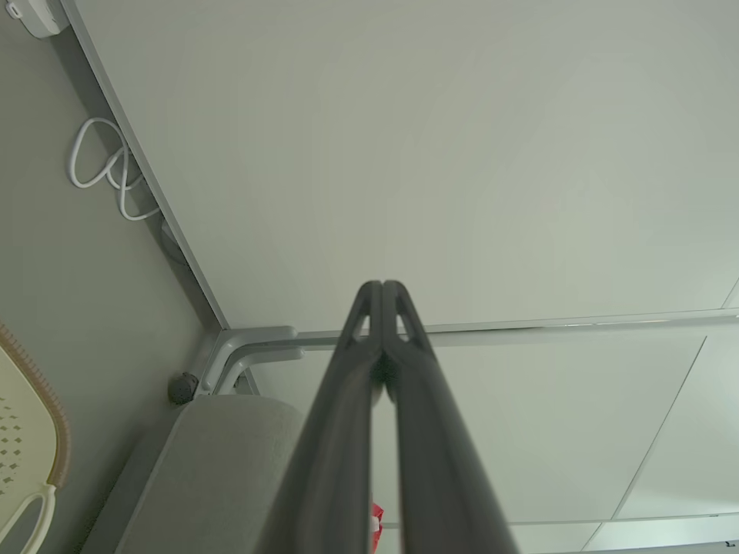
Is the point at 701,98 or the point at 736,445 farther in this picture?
the point at 736,445

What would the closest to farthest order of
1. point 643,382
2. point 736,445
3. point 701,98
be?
point 701,98
point 643,382
point 736,445

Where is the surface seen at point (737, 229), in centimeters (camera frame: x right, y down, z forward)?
(73.7, -9.4, 67.8)

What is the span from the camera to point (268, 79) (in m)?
0.582

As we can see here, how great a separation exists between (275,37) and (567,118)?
47.6cm

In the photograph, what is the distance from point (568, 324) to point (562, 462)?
2.079ft

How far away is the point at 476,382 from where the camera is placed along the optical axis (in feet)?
3.236

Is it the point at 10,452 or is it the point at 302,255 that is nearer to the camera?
the point at 10,452

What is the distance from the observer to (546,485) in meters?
1.297

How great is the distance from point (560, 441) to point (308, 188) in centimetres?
106.4

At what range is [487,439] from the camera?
1.132 metres

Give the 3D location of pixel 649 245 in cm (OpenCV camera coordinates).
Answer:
(56.7, -6.4, 71.4)

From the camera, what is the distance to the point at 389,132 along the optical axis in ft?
2.038

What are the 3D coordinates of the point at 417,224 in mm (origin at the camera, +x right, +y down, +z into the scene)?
(95, -103, 723)

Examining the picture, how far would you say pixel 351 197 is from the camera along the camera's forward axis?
0.699 metres

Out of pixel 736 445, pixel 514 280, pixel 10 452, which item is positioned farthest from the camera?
pixel 736 445

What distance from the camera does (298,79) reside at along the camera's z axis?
0.579m

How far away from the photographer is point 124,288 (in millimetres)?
718

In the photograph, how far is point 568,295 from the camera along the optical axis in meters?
0.805

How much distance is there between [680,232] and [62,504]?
115.3cm

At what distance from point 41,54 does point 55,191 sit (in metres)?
0.215

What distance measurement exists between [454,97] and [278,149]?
309mm
